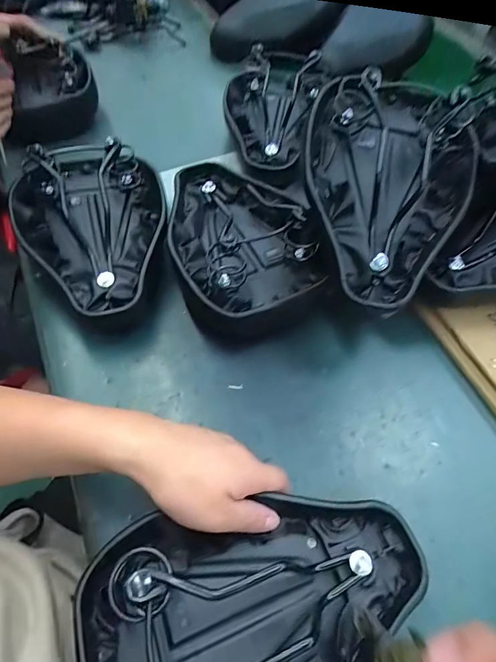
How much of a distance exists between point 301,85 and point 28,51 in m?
0.456

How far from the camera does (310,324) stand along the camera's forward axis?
0.491 meters

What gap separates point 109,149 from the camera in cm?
49.7

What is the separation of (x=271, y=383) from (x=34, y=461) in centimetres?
24.7

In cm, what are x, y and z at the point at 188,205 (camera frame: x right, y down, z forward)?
(-8.1, -17.2, 55.4)

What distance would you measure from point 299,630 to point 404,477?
7.29 inches

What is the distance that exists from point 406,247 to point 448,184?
9.4 cm

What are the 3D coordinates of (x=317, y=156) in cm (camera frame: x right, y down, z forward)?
(7.8, -19.4, 44.9)

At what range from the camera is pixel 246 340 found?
492 mm

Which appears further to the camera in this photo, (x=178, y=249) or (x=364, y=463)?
(x=178, y=249)

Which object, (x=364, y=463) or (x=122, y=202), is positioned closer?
(x=364, y=463)

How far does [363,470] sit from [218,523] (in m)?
0.188

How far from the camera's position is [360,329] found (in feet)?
1.610

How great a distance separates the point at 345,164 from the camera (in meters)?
0.449

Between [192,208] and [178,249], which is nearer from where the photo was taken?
[178,249]

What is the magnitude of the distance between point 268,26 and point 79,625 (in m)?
1.046

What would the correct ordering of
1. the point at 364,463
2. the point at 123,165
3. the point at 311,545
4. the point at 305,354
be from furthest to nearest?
the point at 123,165 → the point at 305,354 → the point at 364,463 → the point at 311,545

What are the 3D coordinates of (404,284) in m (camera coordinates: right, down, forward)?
(0.165, -0.049, 0.426)

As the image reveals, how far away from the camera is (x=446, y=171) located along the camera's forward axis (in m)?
0.449

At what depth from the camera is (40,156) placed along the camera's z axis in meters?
0.480

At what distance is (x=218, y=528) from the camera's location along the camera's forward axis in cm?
30.1

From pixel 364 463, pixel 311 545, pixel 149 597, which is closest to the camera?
pixel 149 597

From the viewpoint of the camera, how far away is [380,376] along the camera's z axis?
475mm
